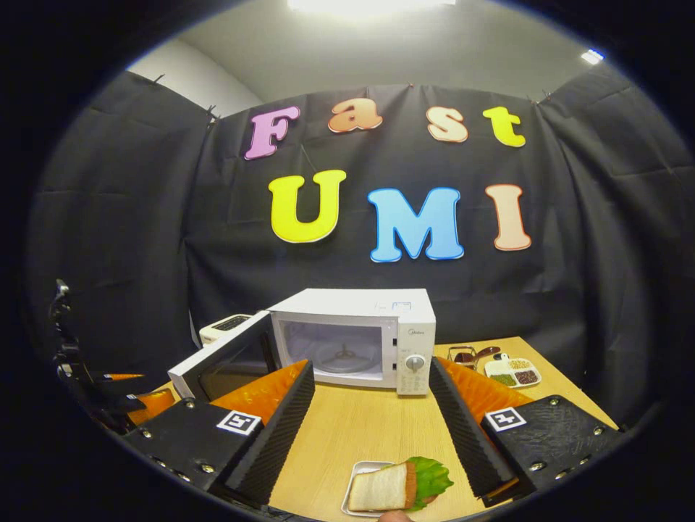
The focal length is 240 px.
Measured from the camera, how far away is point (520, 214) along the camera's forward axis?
2.349 ft

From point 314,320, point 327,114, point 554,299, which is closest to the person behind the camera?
point 314,320

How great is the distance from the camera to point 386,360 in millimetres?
494

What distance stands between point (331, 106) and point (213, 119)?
765 millimetres

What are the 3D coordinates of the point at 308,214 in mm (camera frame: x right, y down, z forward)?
(-155, -205, 873)

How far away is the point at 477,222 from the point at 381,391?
0.725 meters

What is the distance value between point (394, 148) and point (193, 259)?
1.068 metres

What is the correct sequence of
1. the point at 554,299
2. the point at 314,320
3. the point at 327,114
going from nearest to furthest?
the point at 314,320 → the point at 554,299 → the point at 327,114

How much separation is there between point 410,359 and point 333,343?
0.203m

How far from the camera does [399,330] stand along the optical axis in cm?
45.0

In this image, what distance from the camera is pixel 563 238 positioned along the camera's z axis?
0.640 metres

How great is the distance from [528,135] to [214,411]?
4.287 ft

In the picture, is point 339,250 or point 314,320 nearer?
point 314,320

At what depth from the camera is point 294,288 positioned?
0.888 meters

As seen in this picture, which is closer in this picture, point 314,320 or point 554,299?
point 314,320

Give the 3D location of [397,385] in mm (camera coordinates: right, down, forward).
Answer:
(111, 328, 459)

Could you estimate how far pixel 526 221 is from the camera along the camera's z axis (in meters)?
0.707

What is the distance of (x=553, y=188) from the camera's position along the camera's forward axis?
2.153ft

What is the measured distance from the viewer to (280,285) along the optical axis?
0.896m

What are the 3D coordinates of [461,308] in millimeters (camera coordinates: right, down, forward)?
(423, 202, 773)

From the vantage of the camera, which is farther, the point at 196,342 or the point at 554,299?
the point at 196,342

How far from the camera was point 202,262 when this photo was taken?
0.941 m

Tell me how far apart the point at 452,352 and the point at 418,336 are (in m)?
0.204
